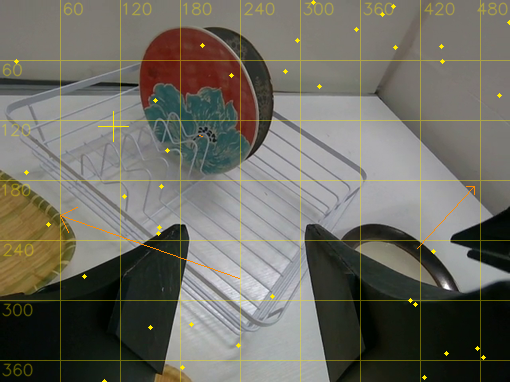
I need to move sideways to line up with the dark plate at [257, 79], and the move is 0.8cm right.
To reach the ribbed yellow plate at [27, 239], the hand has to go left.
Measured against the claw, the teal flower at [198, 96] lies left.
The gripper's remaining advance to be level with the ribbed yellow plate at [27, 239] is 11.3cm.
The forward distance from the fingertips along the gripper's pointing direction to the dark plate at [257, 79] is 29.6cm.
